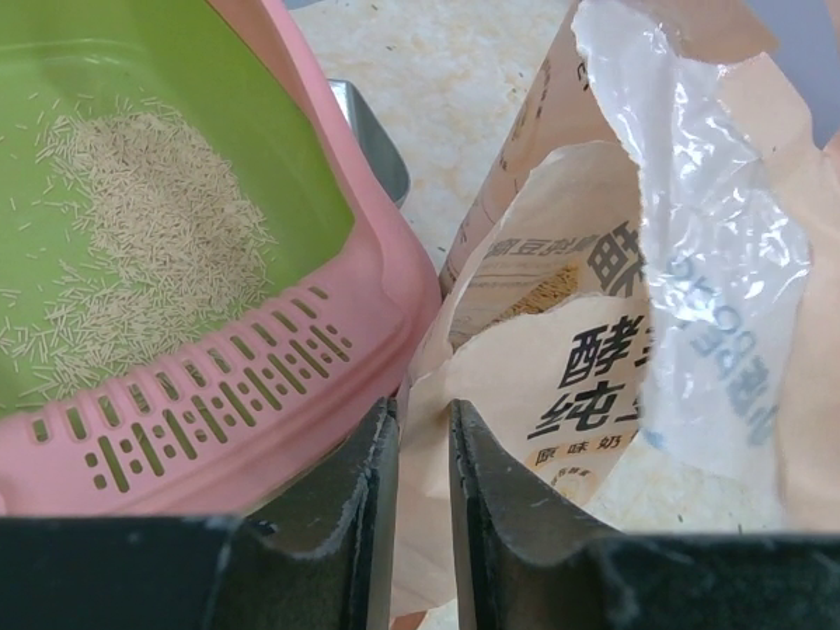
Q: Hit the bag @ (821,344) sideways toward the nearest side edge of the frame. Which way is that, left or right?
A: right
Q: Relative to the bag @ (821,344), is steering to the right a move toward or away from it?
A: toward
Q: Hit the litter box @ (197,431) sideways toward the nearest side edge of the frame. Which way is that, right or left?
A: left
